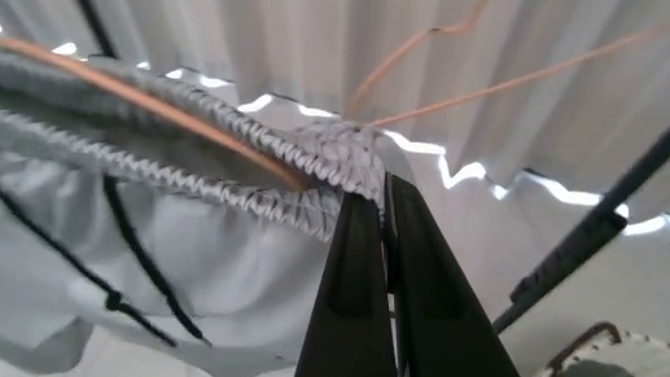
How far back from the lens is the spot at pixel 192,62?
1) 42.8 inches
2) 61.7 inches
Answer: 2)
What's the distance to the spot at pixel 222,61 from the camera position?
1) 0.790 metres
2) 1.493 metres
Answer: 2)
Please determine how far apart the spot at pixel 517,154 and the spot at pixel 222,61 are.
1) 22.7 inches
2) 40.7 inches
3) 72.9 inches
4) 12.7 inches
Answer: 2)
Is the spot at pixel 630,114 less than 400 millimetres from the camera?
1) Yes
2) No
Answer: 2)
